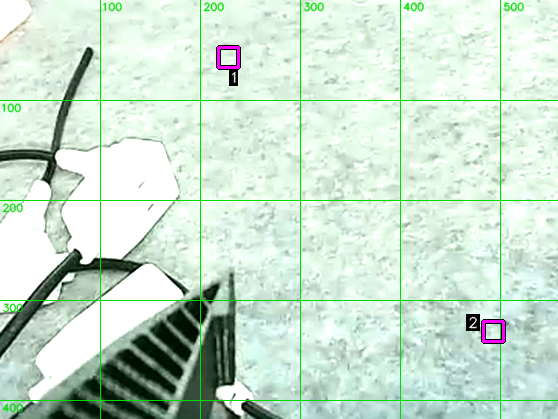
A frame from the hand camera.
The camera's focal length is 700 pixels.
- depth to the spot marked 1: 36.9 centimetres
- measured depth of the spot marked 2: 22.2 centimetres
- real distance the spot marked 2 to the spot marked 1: 21.1 centimetres
